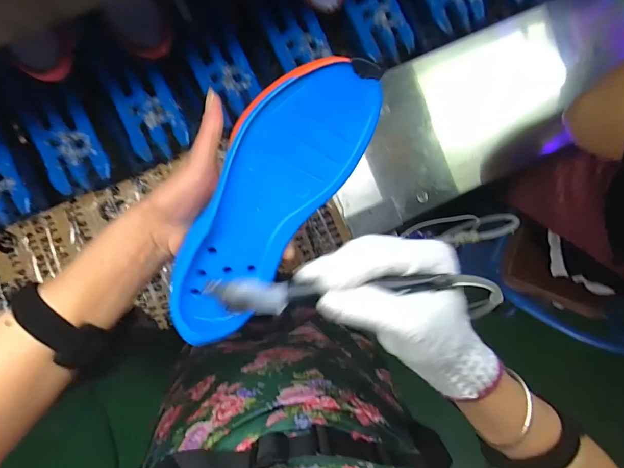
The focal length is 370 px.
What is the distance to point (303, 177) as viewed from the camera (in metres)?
0.302

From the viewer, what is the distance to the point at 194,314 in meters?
0.301

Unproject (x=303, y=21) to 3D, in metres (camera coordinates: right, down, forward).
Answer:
(-0.015, -0.362, 0.633)

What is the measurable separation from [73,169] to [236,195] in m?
0.446

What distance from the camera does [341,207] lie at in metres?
0.611

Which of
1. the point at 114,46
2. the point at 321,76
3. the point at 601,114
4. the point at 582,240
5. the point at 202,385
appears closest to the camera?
the point at 321,76

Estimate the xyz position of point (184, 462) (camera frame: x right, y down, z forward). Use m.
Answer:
(-0.102, 0.184, 0.301)

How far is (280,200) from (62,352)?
0.650 ft

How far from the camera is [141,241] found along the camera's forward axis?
298 millimetres

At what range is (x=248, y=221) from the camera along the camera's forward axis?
0.302 m

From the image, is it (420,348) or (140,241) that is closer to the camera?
(420,348)

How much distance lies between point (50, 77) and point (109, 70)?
9.9 cm

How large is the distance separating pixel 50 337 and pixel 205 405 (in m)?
0.176

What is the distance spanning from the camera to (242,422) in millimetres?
339

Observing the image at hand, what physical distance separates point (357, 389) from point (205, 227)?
0.242 m

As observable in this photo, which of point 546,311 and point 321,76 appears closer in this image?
point 321,76

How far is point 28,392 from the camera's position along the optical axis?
0.268 meters

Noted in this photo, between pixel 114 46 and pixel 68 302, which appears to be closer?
pixel 68 302

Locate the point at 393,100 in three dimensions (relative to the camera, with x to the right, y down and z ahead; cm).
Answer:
(13.5, -22.3, 61.8)

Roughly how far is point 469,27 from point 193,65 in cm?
48.9

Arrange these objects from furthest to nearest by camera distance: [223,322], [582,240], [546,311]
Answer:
1. [546,311]
2. [582,240]
3. [223,322]

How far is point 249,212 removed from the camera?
0.301m

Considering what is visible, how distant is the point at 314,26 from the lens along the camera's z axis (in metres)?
0.638
